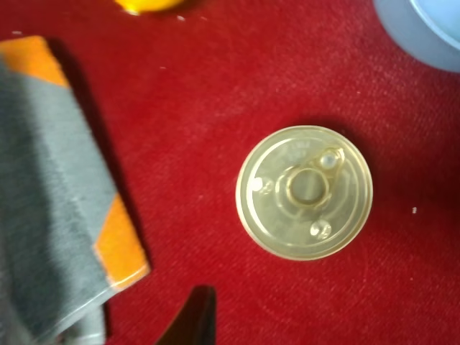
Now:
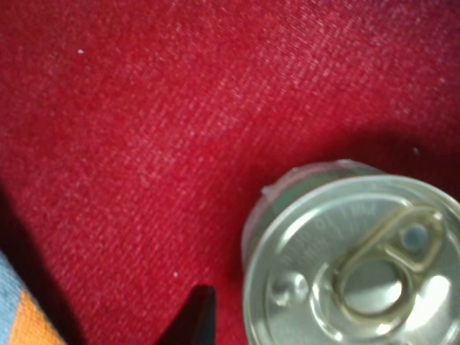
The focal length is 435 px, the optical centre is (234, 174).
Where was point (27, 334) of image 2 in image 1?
[118, 216]
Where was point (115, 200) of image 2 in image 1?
[171, 150]
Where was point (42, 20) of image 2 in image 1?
[141, 48]
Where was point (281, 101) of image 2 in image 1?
[268, 100]
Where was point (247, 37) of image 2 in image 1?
[251, 63]
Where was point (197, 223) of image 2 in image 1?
[216, 167]
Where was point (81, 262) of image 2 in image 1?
[147, 185]
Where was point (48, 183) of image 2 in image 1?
[134, 138]
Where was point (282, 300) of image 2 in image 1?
[259, 190]
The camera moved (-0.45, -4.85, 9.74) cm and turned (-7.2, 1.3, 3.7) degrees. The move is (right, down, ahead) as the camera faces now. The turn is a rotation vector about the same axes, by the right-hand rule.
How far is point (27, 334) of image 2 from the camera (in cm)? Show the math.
In image 1: (118, 216)
Lens distortion: small
With the camera's turn undone = (118, 216) rotated by (7.2, -1.3, -3.7) degrees = (109, 169)
Shift in y = 169 − 334 = -165 px
Pixels from centre = 169 − 174 = -5 px
Depth = (focal length × move down − pixels from centre × move ahead) / shift = (435 × (-4.85) − (-5) × 9.74) / (-165) = (-2109.75 − (-48.7)) / (-165) = -2061.05 / (-165) = 12.5 cm
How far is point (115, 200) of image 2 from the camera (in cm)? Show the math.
In image 1: (171, 150)
Lens distortion: small
With the camera's turn undone = (171, 150) rotated by (7.2, -1.3, -3.7) degrees = (157, 99)
Shift in y = 99 − 200 = -101 px
Pixels from centre = 99 − 174 = -75 px
Depth = (focal length × move down − pixels from centre × move ahead) / shift = (435 × (-4.85) − (-75) × 9.74) / (-101) = (-2109.75 − (-730.5)) / (-101) = -1379.25 / (-101) = 13.7 cm
